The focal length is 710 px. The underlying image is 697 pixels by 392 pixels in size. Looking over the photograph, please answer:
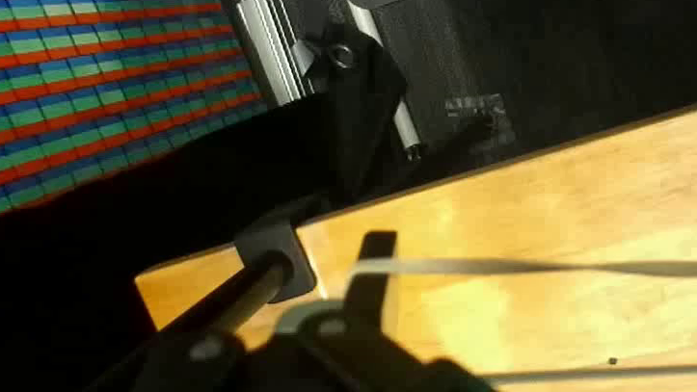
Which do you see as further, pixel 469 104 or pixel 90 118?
pixel 469 104

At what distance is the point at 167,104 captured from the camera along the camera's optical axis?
1.187 meters

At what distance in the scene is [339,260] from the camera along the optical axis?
521 millimetres

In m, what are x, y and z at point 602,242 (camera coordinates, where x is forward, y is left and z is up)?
(0.443, -0.164, -0.031)

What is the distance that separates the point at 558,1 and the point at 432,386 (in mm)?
1375

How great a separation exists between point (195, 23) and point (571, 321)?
1.050 m

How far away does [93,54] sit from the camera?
107.4 cm

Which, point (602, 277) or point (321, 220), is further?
point (321, 220)

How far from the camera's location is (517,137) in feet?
4.777

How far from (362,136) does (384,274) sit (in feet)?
4.488

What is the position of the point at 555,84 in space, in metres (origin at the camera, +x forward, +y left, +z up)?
(1.392, -0.422, 0.228)

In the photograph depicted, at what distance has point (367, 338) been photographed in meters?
0.115

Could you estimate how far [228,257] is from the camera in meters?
0.558

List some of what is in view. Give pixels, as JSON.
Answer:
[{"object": "pale rubber band", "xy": [510, 268]}]

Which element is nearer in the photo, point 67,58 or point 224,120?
point 67,58

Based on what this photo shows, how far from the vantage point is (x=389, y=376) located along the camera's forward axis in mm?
97

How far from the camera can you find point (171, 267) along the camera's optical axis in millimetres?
585

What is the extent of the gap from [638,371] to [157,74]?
0.942 m
